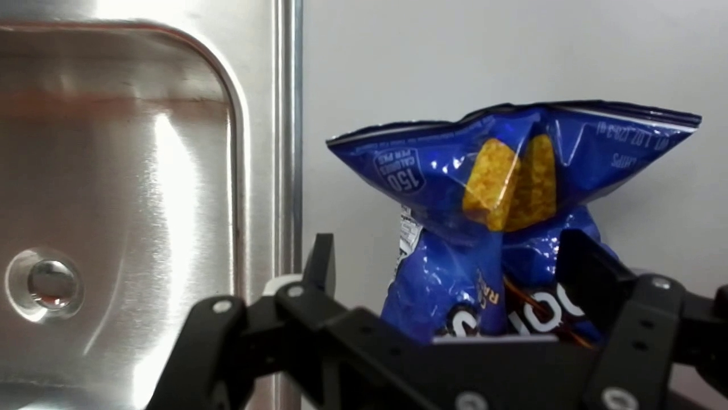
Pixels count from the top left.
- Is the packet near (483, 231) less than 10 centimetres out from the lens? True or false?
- False.
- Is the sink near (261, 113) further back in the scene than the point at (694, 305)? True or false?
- True.
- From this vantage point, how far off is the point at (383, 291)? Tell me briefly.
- About 22 centimetres from the camera.
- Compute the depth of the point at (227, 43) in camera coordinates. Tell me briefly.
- 21 centimetres.
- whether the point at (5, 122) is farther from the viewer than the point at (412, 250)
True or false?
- True.
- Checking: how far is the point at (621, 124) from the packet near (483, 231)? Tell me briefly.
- Just about 6 centimetres.
